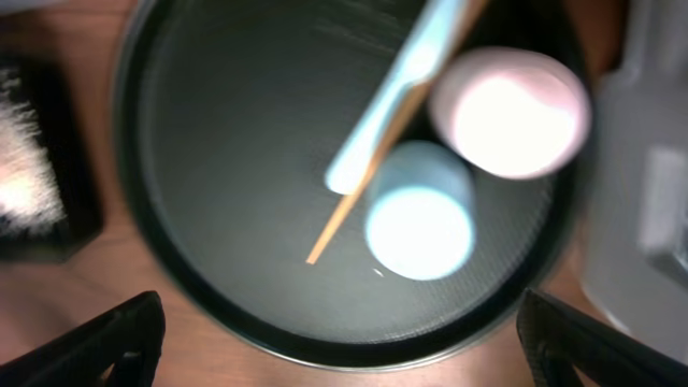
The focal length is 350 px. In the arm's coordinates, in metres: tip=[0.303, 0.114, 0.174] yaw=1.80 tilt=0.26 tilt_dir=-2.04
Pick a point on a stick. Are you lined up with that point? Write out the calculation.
Stick: pixel (341, 213)
Going straight down, the gripper lands at: (378, 208)
Gap right in the picture ≈ -0.037 m
Gap up in the picture ≈ -0.032 m
Picture right, in the arm's axes = (cos(yaw), sin(yaw)) = (cos(1.80), sin(1.80)) = (-0.227, 0.974)
Picture up, in the arm's axes = (-sin(yaw), cos(yaw)) = (-0.974, -0.227)
Move = gap right · picture right + gap up · picture up = -0.037 · (-0.227, 0.974) + (-0.032) · (-0.974, -0.227) = (0.040, -0.029) m
Target = tip + move = (0.303, 0.114) + (0.040, -0.029) = (0.343, 0.085) m
Length of the move = √(0.040² + (-0.029)²) = 0.049 m
Lined up (within 0.02 m)? 0.049 ≥ 0.02, so no
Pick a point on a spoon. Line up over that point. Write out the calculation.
Spoon: pixel (392, 86)
Going straight down, the gripper lands at: (378, 208)
Gap right in the picture ≈ 0.000 m
Gap up in the picture ≈ 0.067 m
Picture right, in the arm's axes = (cos(yaw), sin(yaw)) = (cos(1.80), sin(1.80)) = (-0.227, 0.974)
Picture up, in the arm's axes = (-sin(yaw), cos(yaw)) = (-0.974, -0.227)
Move = gap right · picture right + gap up · picture up = 0.000 · (-0.227, 0.974) + 0.067 · (-0.974, -0.227) = (-0.065, -0.015) m
Target = tip + move = (0.303, 0.114) + (-0.065, -0.015) = (0.238, 0.099) m
Length of the move = √((-0.065)² + (-0.015)²) = 0.067 m
Lined up before the move (within 0.02 m)? 0.067 ≥ 0.02, so no
